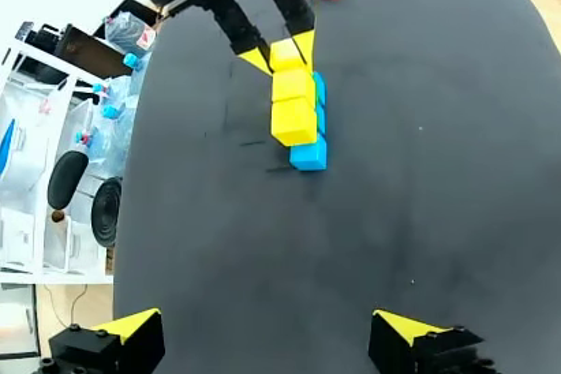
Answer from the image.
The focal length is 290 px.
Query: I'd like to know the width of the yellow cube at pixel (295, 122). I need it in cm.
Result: 3.6cm
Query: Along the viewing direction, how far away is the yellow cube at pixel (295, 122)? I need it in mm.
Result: 222mm
